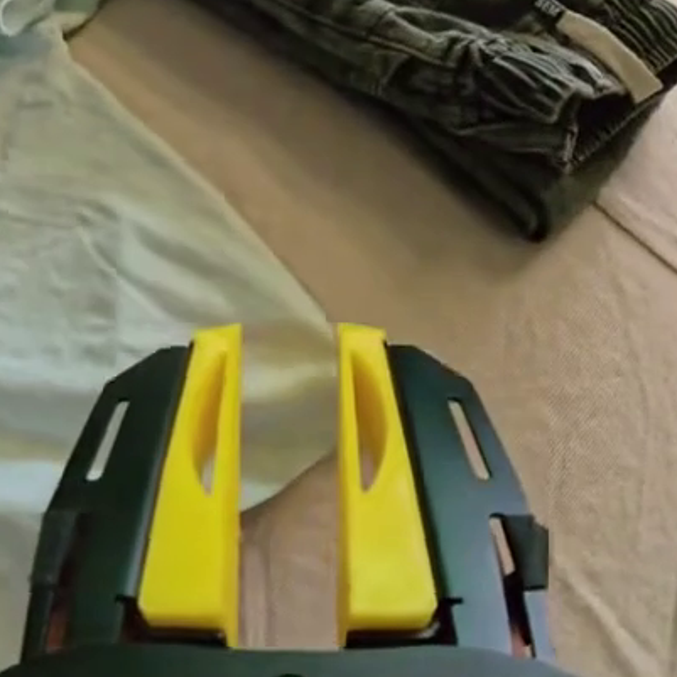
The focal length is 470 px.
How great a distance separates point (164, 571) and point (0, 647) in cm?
17.8

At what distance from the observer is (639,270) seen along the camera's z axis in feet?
0.772

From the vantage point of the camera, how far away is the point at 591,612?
18.2cm

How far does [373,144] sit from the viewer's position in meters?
0.238

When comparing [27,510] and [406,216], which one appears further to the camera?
[406,216]

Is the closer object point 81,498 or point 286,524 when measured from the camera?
point 81,498

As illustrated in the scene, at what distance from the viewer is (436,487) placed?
78 millimetres

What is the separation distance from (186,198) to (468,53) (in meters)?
0.150

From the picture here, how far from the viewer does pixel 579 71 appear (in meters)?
0.190

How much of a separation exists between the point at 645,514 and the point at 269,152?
0.856 feet

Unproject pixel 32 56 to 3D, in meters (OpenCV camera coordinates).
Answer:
(-0.199, -0.191, 0.239)

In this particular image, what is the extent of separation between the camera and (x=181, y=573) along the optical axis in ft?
0.201

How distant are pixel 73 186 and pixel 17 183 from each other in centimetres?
3.7

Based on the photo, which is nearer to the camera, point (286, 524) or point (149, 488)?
point (149, 488)

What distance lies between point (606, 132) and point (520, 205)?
0.254 ft

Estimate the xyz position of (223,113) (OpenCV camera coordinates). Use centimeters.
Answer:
(-6.0, -12.2, 23.4)

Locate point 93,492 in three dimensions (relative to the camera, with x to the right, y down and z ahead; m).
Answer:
(-0.041, 0.026, 0.070)

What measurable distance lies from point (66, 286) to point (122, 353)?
46 mm

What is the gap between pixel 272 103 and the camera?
9.41 inches

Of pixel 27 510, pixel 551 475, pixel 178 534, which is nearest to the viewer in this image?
pixel 178 534

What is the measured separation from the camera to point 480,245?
0.226 metres

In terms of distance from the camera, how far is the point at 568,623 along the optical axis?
0.588ft

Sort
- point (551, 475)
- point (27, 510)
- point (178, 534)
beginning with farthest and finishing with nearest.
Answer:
point (551, 475) > point (27, 510) > point (178, 534)
